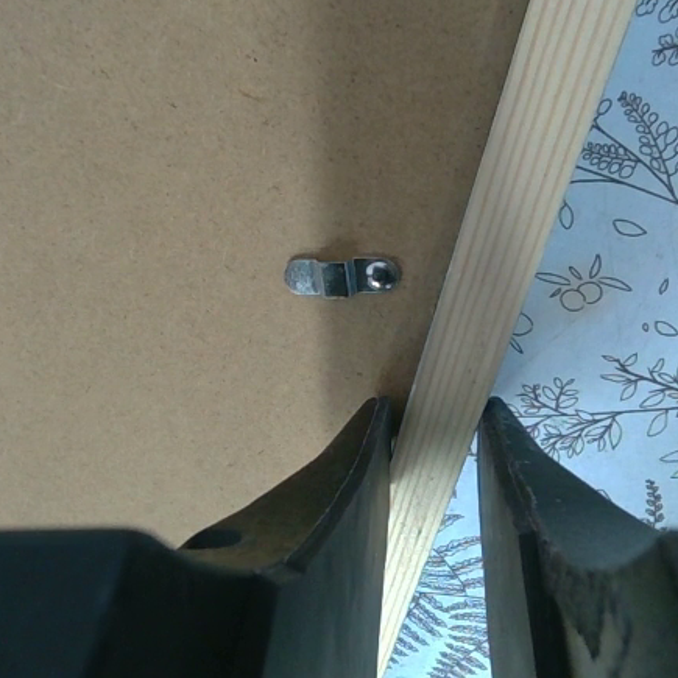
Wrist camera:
Which way must you shift to be aligned with the clip at column 343, row 276: left or right?
1) right
2) left
=> 2
From the camera, how far is the clip at column 343, row 276?
1) 7.7 cm
2) 13.8 cm
=> 2
